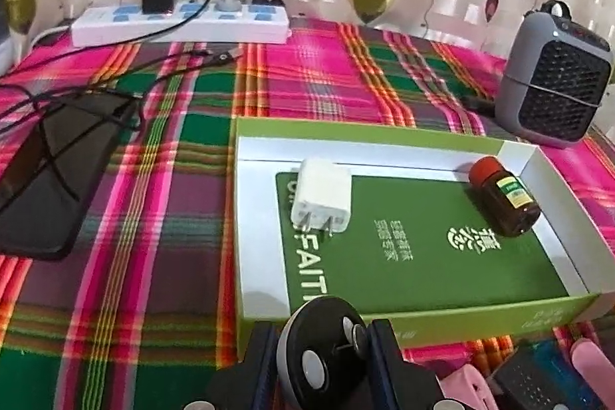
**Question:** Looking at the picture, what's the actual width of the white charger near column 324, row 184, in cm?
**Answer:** About 3.2cm, judging by the image.

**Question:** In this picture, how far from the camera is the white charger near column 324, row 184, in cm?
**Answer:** I'd estimate 23.7cm.

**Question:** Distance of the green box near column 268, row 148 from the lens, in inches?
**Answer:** 10.5in from the camera.

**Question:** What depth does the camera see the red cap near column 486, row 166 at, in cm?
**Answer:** It's roughly 27.0cm from the lens.

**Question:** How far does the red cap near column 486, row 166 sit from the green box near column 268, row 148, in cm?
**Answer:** About 15.1cm.

